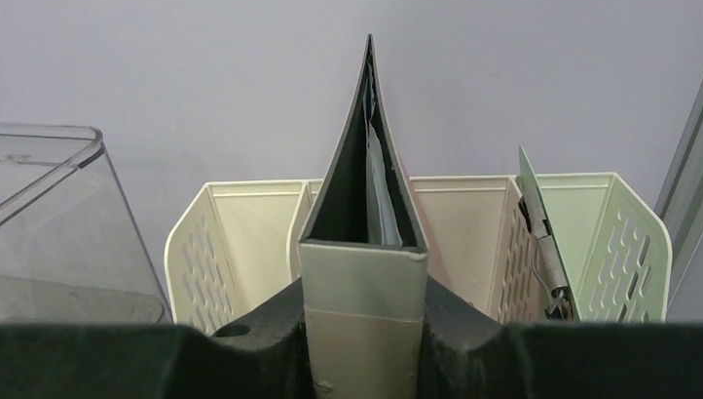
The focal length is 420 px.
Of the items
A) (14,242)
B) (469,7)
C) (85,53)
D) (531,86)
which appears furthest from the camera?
(85,53)

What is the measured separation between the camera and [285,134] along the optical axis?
403mm

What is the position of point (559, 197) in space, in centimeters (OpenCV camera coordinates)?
(16.7, -0.2, 33.0)

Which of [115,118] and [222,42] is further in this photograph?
[115,118]

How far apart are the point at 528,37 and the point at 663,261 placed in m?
0.192

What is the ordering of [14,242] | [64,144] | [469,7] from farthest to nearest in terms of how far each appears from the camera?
[469,7]
[64,144]
[14,242]

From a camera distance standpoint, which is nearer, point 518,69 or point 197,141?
point 518,69

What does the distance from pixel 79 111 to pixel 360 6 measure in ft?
0.974

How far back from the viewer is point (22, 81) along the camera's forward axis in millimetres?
414

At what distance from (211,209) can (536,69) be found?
0.289m

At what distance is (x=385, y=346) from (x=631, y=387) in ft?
0.163

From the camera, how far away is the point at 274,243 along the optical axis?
368 millimetres

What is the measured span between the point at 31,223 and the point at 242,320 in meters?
0.229

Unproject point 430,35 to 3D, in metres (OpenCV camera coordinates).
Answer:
(0.065, -0.133, 0.339)

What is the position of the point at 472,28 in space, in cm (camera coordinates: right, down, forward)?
(9.7, -13.6, 33.2)

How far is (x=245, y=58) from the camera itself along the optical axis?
37.0cm

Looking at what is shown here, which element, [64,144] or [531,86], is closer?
[64,144]

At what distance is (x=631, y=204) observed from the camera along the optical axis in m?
0.292

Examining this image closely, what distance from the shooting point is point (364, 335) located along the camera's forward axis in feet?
0.246

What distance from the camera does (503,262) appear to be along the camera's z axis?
1.143ft

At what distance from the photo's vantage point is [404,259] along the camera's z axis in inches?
2.71

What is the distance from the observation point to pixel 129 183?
457 mm

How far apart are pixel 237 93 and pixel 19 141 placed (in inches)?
6.49
